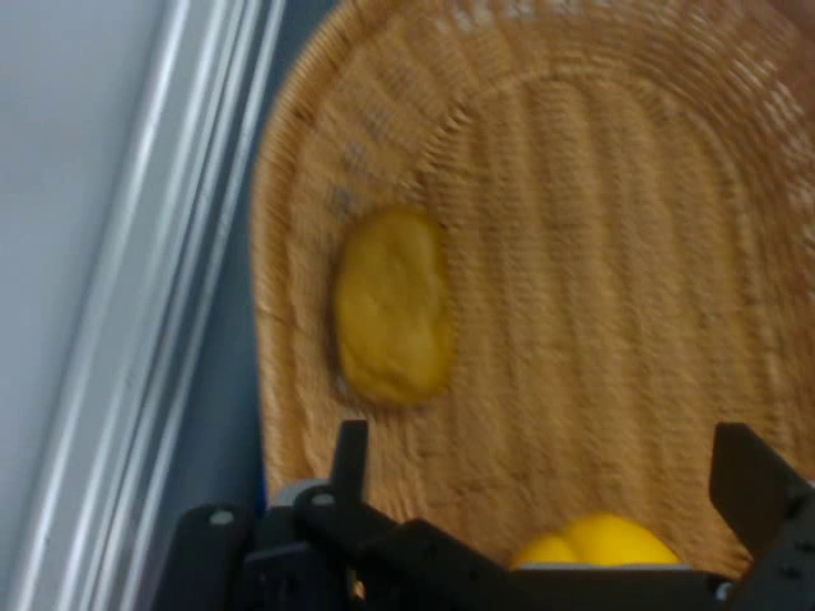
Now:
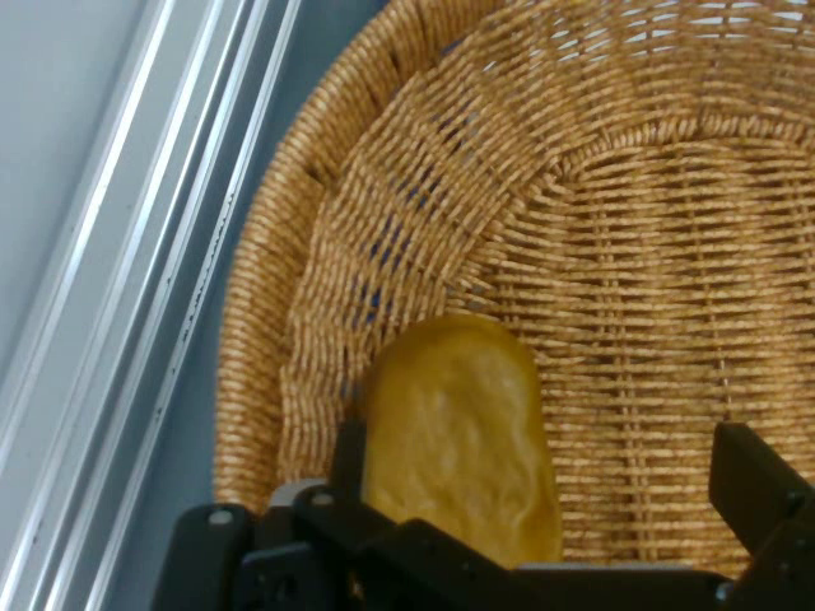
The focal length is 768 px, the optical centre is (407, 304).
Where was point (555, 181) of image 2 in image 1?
[462, 113]
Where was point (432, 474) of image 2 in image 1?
[375, 293]
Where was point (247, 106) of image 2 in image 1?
[254, 58]
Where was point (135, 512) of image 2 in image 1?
[192, 362]
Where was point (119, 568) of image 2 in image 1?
[183, 401]
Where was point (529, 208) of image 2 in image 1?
[445, 132]
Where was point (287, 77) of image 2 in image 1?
[284, 32]
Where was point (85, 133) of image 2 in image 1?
[136, 85]
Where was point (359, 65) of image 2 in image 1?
[322, 44]
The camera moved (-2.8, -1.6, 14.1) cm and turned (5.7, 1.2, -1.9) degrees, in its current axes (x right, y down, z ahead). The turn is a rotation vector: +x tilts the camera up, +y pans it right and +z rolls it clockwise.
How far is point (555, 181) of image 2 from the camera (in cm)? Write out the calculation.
In image 1: (462, 113)
Lens distortion: small
With the camera's turn undone = (462, 113) rotated by (-5.7, -1.2, 1.9) degrees = (450, 194)
Shift in x = 450 - 555 = -105 px
Pixels from centre = 450 - 407 = 43 px
Depth = (focal length * move right - pixels from centre * move ahead) / shift = (768 * (-2.8) - 43 * 14.1) / (-105) = (-2150.4 - 606.3) / (-105) = -2756.7 / (-105) = 26.3 cm
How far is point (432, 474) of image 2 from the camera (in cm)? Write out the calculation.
In image 1: (375, 293)
Lens distortion: small
With the camera's turn undone = (375, 293) rotated by (-5.7, -1.2, 1.9) degrees = (358, 368)
Shift in y = 368 - 474 = -106 px
Pixels from centre = 368 - 304 = 64 px
Depth = (focal length * move down - pixels from centre * move ahead) / shift = (768 * (-1.6) - 64 * 14.1) / (-106) = (-1228.8 - 902.4) / (-106) = -2131.2 / (-106) = 20.1 cm
